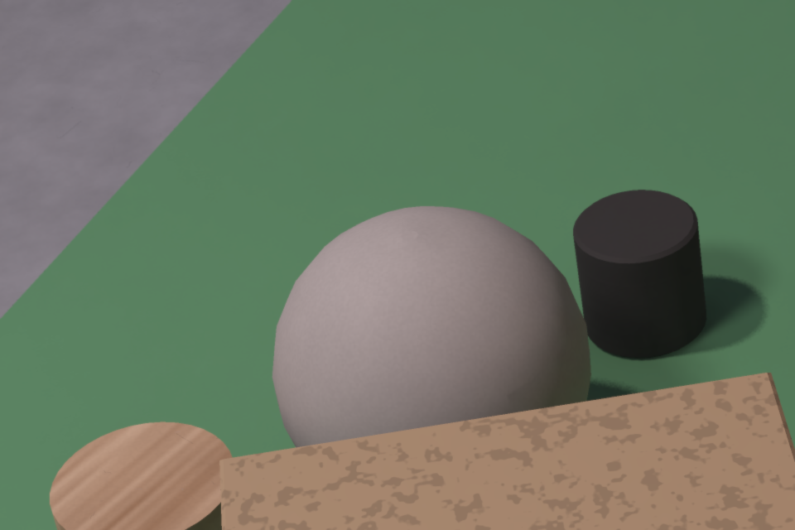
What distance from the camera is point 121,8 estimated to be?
2.334 metres

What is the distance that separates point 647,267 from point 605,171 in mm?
82

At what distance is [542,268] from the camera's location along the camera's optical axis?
0.555m

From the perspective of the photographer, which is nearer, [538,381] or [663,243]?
[538,381]

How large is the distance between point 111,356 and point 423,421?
130mm

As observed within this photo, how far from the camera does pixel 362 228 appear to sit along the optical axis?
1.835 feet

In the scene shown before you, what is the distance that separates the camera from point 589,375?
56.2 cm

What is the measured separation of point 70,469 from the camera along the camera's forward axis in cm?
56.0

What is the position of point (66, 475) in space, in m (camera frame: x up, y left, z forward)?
(-0.043, 0.068, 0.558)

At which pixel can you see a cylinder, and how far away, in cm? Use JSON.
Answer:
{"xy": [640, 273], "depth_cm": 59.9}

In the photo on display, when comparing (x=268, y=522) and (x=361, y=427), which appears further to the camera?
(x=361, y=427)

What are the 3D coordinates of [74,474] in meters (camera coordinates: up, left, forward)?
(-0.043, 0.067, 0.558)

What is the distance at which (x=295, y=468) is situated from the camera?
1.534 ft

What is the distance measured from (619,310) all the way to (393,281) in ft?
0.272

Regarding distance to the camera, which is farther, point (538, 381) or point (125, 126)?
point (125, 126)

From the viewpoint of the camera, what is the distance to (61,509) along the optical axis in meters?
0.550

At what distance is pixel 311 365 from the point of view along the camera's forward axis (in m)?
0.546

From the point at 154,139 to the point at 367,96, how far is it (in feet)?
4.741
